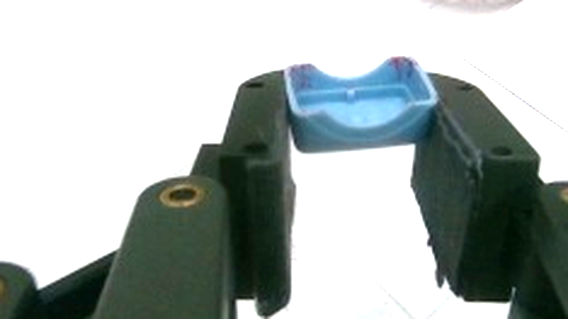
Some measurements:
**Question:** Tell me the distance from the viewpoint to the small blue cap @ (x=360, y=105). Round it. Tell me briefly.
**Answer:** The small blue cap @ (x=360, y=105) lies at roughly 9 cm from the camera.

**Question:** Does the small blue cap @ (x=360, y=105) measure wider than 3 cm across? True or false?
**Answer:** False.

